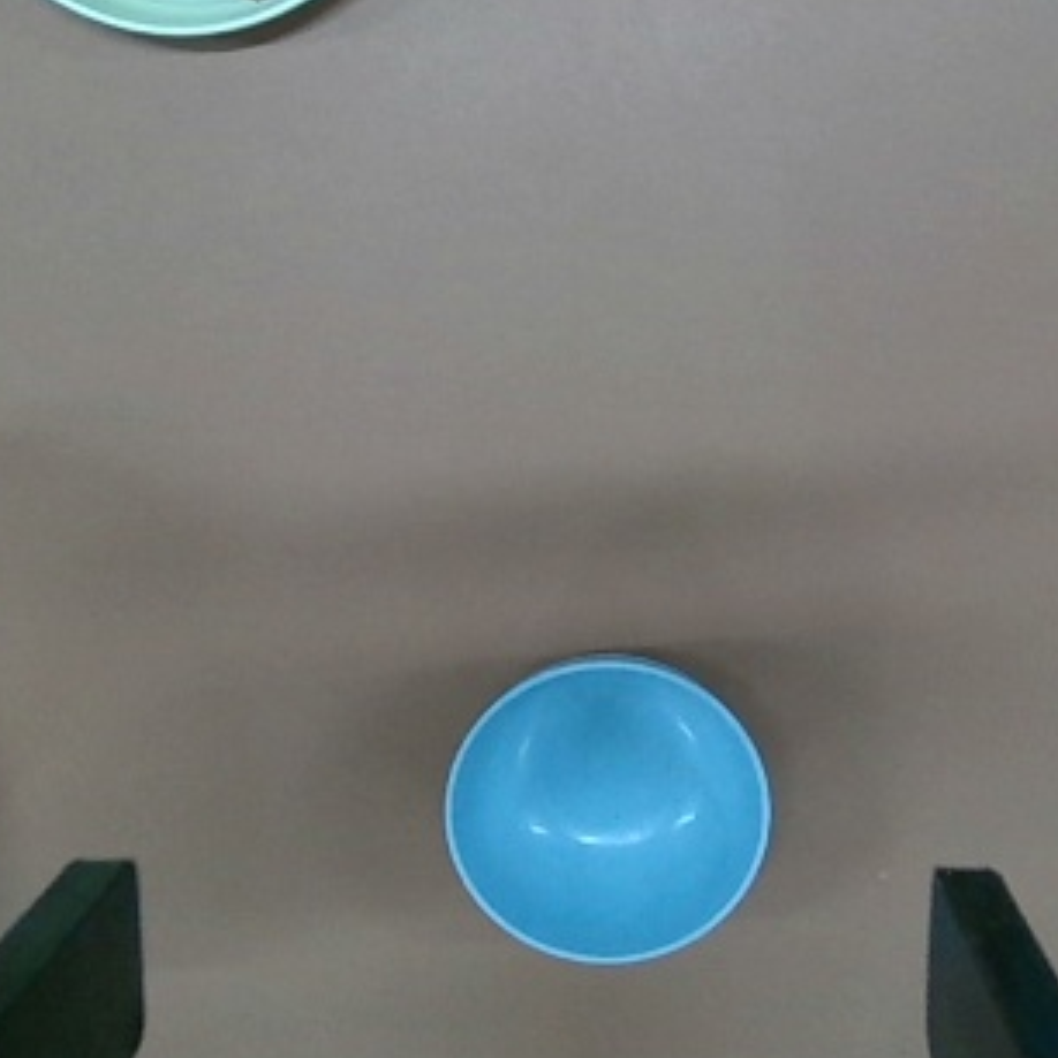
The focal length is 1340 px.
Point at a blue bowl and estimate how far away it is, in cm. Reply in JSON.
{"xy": [610, 783], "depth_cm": 59.5}
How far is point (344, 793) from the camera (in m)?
0.608
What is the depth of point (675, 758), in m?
0.589
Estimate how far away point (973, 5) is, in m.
0.555
